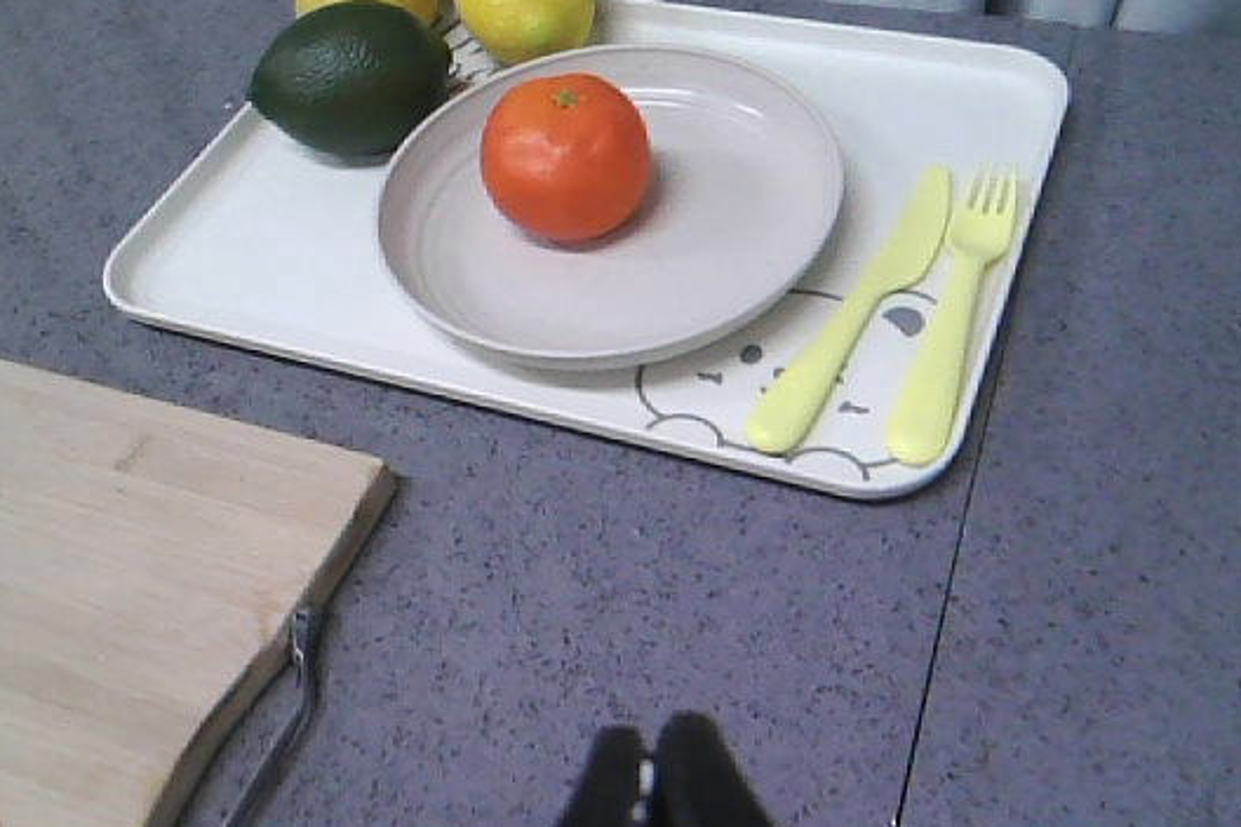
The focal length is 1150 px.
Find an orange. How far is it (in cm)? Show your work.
Location: (567, 156)
Edges: (481, 172), (648, 145)
Span in pixels = √((648 - 481)² + (172 - 145)²) = 169 px
True span ≈ 7.0 cm
Distance from the camera = focal length · true span / span in pixels = 1150 · 7.0 / 169 = 47.6 cm
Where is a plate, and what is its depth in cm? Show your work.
Location: (734, 219)
Edges: (381, 245), (842, 168)
Span in pixels = √((842 - 381)² + (245 - 168)²) = 467 px
True span ≈ 19.7 cm
Distance from the camera = focal length · true span / span in pixels = 1150 · 19.7 / 467 = 48.5 cm
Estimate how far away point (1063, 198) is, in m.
0.499
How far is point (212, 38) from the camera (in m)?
0.641
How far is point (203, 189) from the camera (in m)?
0.553
